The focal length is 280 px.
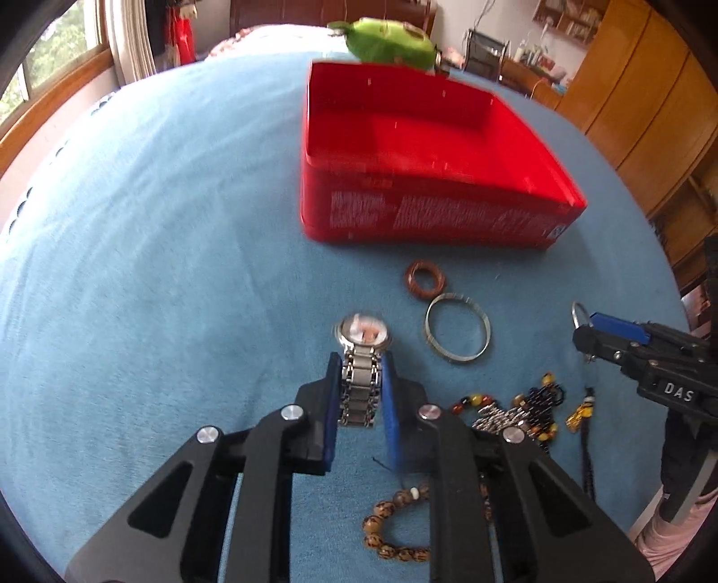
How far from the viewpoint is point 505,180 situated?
0.249 m

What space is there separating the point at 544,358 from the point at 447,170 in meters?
0.186

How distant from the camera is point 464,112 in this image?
0.947ft

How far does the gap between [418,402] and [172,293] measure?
0.490 ft

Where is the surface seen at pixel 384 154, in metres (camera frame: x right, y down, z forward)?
(0.022, -0.130, 0.229)

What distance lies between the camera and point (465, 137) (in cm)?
27.8

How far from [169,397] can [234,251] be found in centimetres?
9.7

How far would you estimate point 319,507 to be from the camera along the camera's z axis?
0.352ft

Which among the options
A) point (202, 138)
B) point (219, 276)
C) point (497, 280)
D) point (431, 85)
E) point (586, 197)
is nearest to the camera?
point (219, 276)

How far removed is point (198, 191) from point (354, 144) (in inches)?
5.68

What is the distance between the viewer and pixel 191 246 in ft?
0.514

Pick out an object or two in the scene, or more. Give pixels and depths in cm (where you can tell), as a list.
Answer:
- brown wooden ring (424,278)
- flat silver bangle (457,327)
- empty red box (430,130): 26.9 cm
- brown bead bracelet (395,525)
- silver watch (362,334): 12.5 cm

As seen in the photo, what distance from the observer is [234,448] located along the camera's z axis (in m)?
0.063

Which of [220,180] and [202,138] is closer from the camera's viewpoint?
[220,180]

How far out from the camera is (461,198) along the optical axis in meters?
0.148

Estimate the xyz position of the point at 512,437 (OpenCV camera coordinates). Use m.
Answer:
(0.042, 0.039, 0.061)

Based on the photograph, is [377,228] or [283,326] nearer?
[283,326]

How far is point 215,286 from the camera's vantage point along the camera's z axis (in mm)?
148
